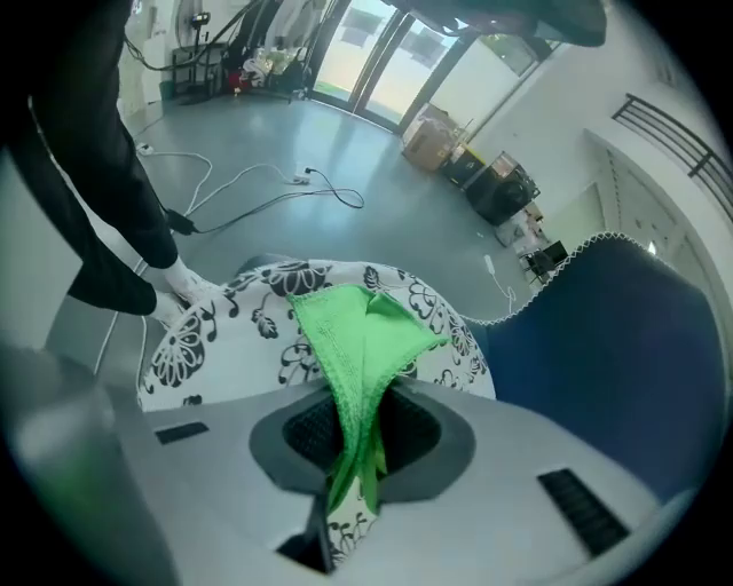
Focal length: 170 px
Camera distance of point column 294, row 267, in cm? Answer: 15.5 cm.
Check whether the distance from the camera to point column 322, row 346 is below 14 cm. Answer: Yes
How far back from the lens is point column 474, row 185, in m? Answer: That's 2.082 m.
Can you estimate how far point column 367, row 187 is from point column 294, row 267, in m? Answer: 1.172 m
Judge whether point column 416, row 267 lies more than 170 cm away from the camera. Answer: No
